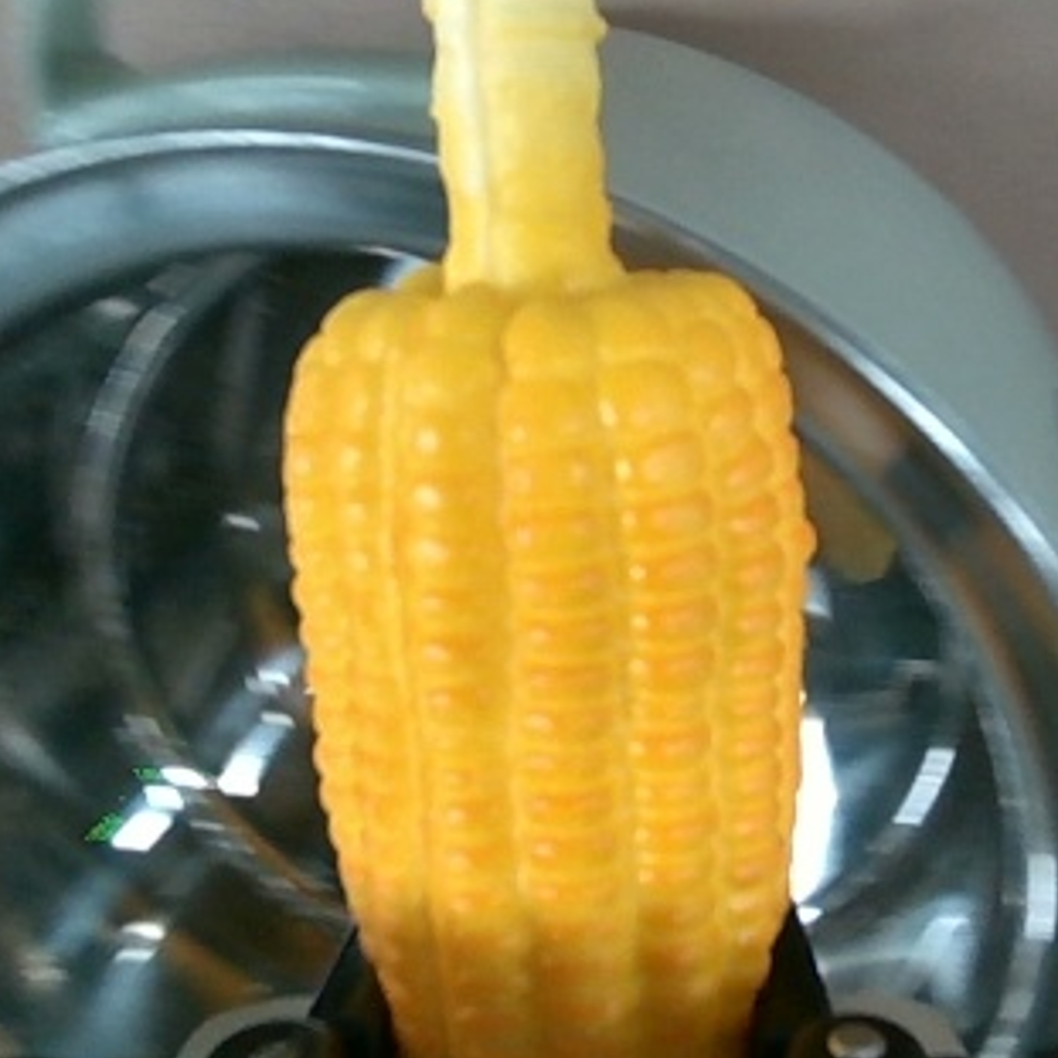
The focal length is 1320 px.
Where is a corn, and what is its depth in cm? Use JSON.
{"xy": [549, 535], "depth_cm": 11.2}
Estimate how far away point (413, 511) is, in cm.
11.2
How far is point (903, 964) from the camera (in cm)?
22.3
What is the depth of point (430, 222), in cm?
16.1
